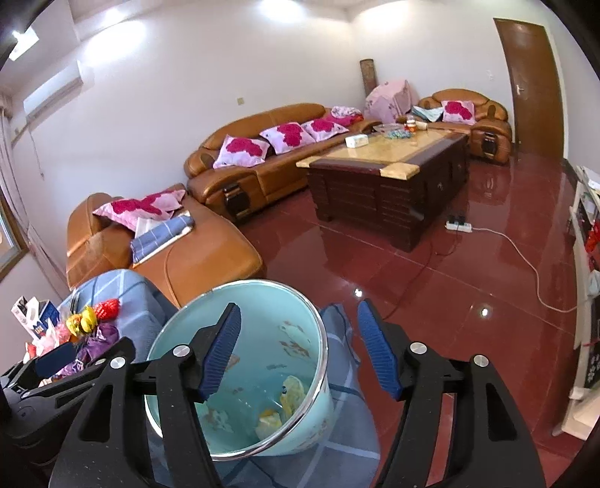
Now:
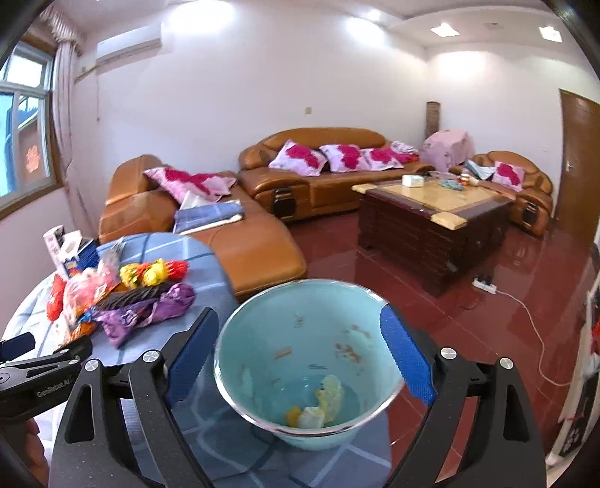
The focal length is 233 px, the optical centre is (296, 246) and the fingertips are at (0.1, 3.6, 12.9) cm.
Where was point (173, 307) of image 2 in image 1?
[101, 348]
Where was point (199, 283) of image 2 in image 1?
[127, 317]
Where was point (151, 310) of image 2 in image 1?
[88, 355]
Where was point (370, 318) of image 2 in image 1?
[295, 312]
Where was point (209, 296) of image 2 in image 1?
[132, 329]
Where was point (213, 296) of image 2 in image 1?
[135, 328]
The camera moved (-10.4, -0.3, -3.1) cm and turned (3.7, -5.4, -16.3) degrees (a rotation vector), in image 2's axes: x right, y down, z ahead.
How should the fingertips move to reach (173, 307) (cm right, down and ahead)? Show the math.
Match in image 1: (101, 348)
Lens distortion: too large to triangulate
Depth by eye ≈ 23.4 cm
Right of the camera ≈ -14.2 cm
Down from the camera ≈ 6.9 cm
Offset = (right, down, depth) − fingertips = (-14.2, 6.9, 23.4) − (0.1, 3.6, 12.9) = (-14.3, 3.3, 10.5) cm
Between the fingers? no
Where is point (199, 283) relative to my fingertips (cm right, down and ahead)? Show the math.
Match in image 1: (127, 317)
Lens distortion: too large to triangulate
Depth by eye ≈ 31.4 cm
Right of the camera ≈ -14.1 cm
Down from the camera ≈ 5.3 cm
Offset = (right, down, depth) − fingertips = (-14.1, 5.3, 31.4) − (0.1, 3.6, 12.9) = (-14.2, 1.7, 18.5) cm
Between the fingers? no
